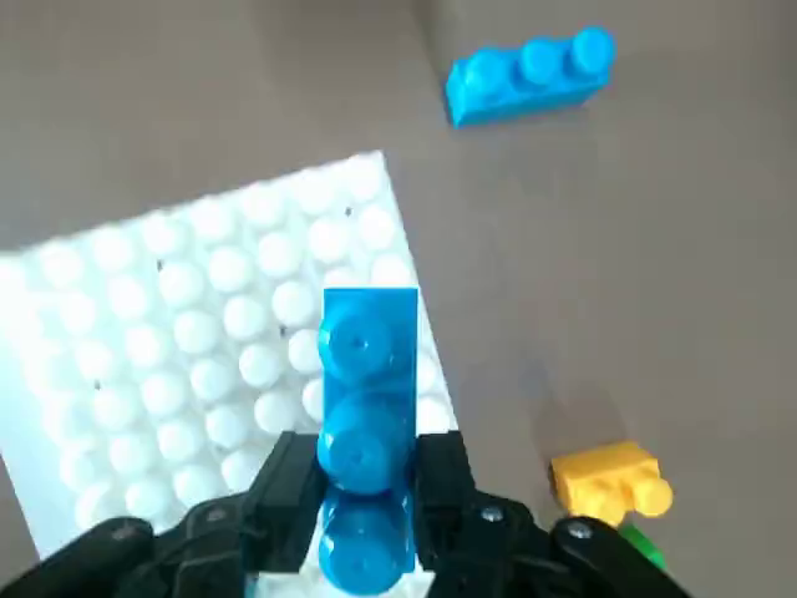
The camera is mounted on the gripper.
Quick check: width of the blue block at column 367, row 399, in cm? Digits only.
2.5

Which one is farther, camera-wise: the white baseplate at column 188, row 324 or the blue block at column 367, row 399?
white baseplate

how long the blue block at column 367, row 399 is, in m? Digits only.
0.055

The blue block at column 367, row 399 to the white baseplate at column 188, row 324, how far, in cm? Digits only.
20.6

